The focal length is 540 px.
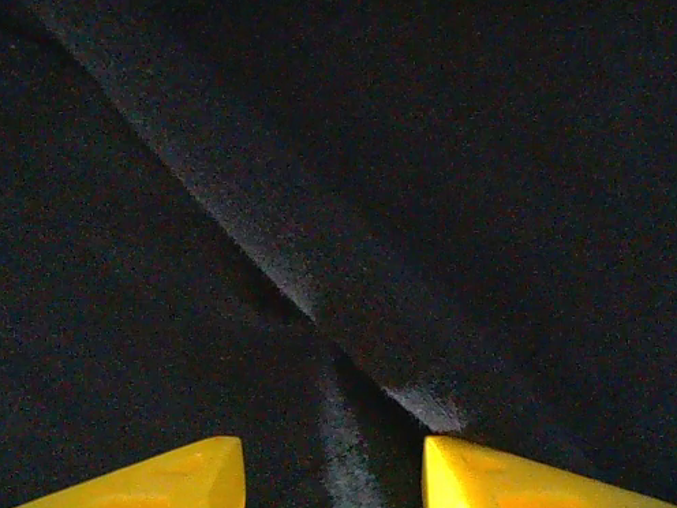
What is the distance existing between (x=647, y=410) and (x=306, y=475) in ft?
0.21

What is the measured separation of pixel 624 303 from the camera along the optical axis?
0.09 meters

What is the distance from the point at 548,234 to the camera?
0.09 metres

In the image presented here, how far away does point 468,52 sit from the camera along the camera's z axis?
0.283ft

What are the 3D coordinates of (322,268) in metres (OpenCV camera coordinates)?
(-0.003, 0.002, 0.092)

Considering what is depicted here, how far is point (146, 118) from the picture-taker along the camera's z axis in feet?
0.30

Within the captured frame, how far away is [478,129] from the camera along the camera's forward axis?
3.51 inches

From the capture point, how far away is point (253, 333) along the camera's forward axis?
10.2 centimetres

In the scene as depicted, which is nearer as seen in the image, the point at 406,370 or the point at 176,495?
the point at 176,495

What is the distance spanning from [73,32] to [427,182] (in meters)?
0.07

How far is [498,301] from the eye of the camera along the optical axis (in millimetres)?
95

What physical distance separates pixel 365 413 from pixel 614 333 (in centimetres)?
4.7

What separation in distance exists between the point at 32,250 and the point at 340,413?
0.07 meters

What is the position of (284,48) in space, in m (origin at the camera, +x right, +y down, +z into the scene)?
(-0.009, -0.034, 0.090)

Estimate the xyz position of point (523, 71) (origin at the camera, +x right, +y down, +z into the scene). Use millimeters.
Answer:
(29, -29, 86)

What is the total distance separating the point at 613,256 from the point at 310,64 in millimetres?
60

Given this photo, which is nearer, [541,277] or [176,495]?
[176,495]

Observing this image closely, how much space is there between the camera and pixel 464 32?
0.09 metres

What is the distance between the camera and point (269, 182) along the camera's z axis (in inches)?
3.60

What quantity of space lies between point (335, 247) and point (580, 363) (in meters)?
0.05
